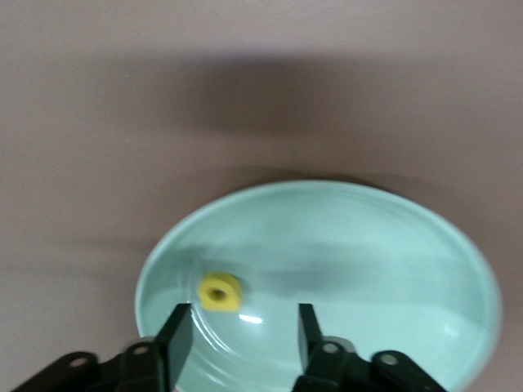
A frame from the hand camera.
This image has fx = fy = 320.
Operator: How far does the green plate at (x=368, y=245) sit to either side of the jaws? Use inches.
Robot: 2.6 inches right, approximately.
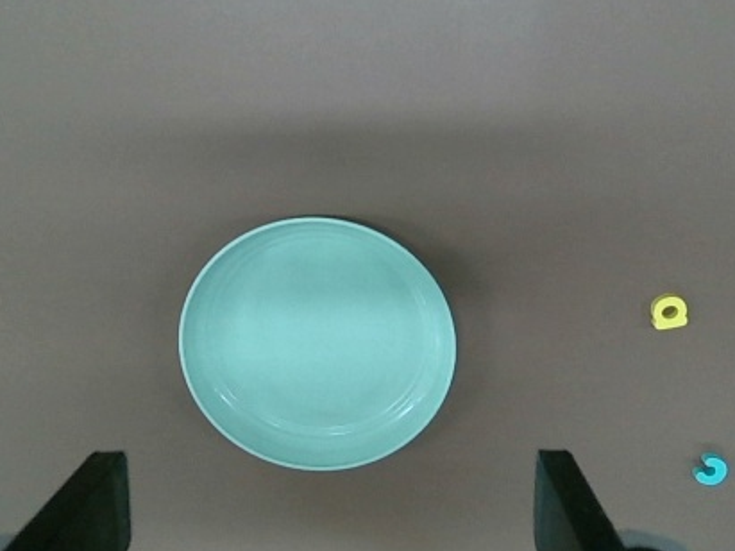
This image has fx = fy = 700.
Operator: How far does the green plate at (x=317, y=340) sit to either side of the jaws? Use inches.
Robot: 1.4 inches left, approximately.
